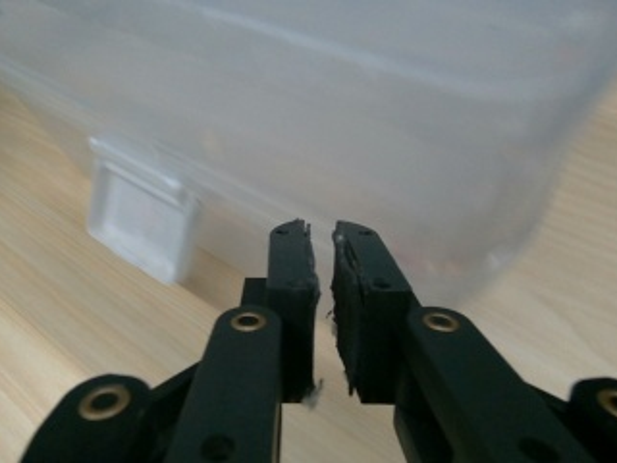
From the lens, the spot at [24, 398] is about 22.7 cm away.
The camera depth at the spot at [558, 357] is 23.1 cm.
The camera sees the spot at [0, 404] at a depth of 22.6 cm.
